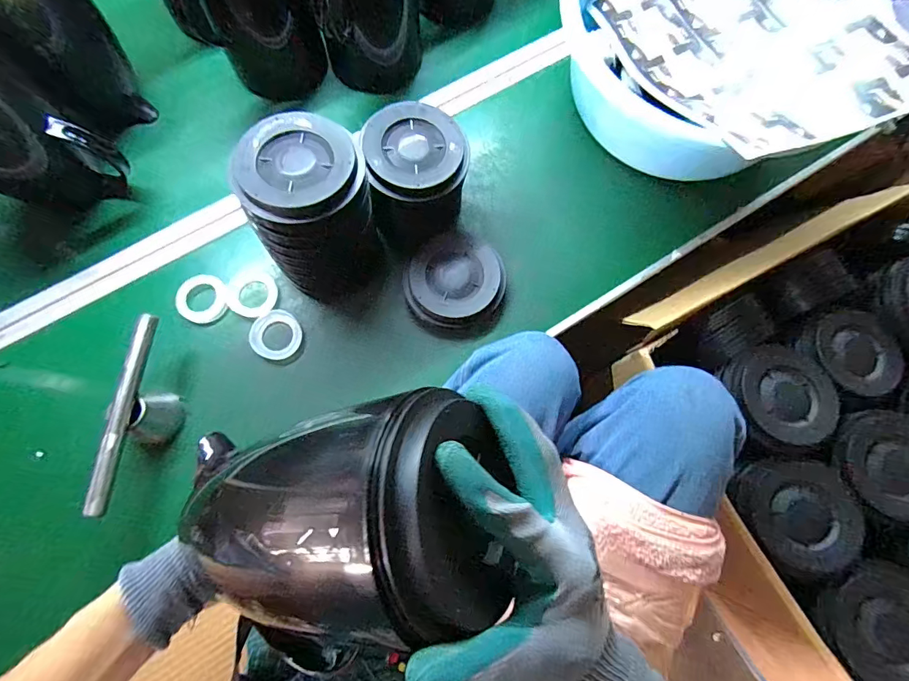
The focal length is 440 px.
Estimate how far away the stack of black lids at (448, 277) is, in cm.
53.9
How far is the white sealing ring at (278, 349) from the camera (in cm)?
52.4
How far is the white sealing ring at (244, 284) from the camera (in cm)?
53.4
